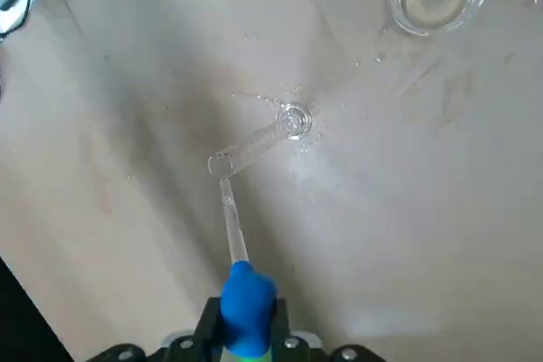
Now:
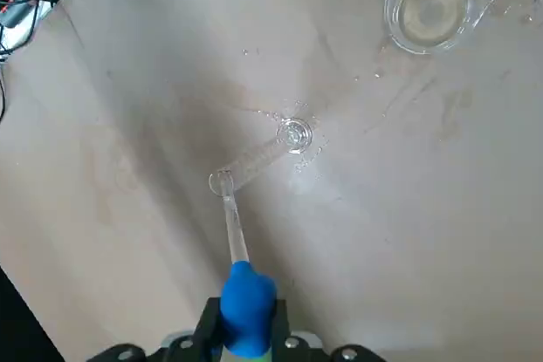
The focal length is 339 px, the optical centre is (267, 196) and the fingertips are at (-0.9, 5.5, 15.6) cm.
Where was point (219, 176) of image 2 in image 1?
[218, 160]
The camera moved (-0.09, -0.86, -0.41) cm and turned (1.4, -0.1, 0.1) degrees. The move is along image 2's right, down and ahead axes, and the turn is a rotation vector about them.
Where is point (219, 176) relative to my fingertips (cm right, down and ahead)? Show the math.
In image 1: (218, 160)
Lens distortion: small
Without the rotation = (218, 160) rotated by (-1.4, 0.1, -0.1) degrees = (219, 168)
Shift in y = 168 - 176 = -8 px, too small to triangulate
Estimated depth ~ 36.0 cm
Right of the camera = (x - centre x) * depth / focal length = (219 - 267) * 36.0 / 339 = -5.1 cm
Down from the camera = (y - centre y) * depth / focal length = (176 - 196) * 36.0 / 339 = -2.1 cm
From the fingertips = (right, down, depth) - fingertips = (-5.1, -2.1, 36.0) - (-0.9, 5.5, 15.6) = (-4.2, -7.6, 20.4) cm
Would the fingertips close on that exact spot? no
